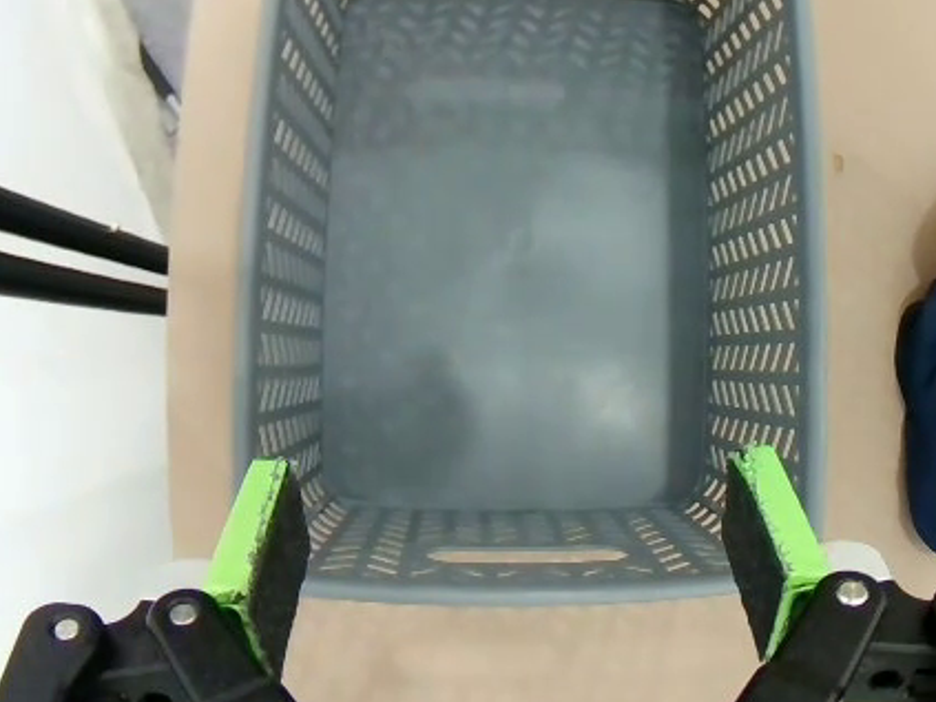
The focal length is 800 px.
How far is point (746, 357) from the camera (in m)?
0.37
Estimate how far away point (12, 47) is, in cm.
90.7
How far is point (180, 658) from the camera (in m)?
0.08
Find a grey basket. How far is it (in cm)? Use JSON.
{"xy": [534, 209], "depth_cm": 42.0}
